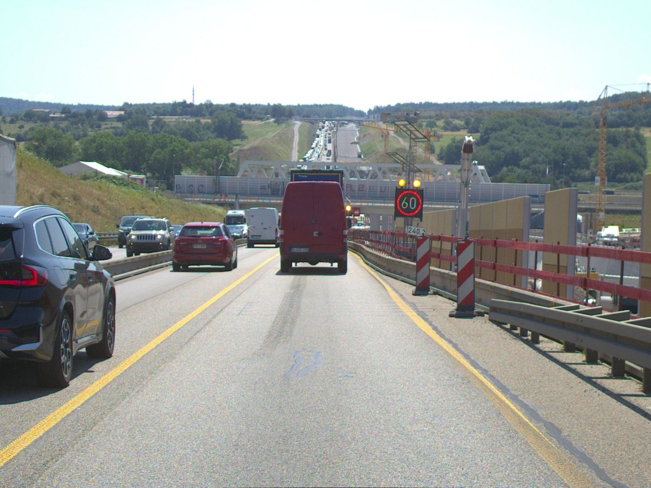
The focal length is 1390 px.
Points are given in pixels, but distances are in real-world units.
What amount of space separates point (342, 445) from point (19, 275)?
3.29 metres

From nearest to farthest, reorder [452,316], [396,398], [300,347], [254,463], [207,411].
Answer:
[254,463] → [207,411] → [396,398] → [300,347] → [452,316]

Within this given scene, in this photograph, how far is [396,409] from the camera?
36.6ft

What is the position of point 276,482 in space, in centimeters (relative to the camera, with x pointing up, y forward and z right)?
(-136, 803, -28)

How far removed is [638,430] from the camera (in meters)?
10.2

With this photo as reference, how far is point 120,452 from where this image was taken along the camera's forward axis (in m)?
9.09

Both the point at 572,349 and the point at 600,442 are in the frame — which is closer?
the point at 600,442

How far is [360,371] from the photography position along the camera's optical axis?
13.9 m

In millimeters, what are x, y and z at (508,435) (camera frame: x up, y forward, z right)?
(-1347, 9885, 1296)

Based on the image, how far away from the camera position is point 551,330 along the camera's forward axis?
15999 mm

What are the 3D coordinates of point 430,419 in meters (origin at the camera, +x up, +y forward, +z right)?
(-1.33, 10.67, 0.81)

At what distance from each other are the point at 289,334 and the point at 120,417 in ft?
25.2

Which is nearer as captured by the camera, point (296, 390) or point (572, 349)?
point (296, 390)

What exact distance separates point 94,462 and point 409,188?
193ft

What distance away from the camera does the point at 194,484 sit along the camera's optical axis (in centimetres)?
801

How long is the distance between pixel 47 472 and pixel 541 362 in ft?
25.2

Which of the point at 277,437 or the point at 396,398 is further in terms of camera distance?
the point at 396,398

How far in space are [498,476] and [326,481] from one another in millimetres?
1013

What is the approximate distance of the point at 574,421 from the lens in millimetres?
10556

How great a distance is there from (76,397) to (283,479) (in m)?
4.04

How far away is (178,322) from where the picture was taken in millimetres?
20341

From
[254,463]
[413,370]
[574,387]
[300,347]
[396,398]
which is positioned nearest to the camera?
[254,463]

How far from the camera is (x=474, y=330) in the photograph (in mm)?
19110
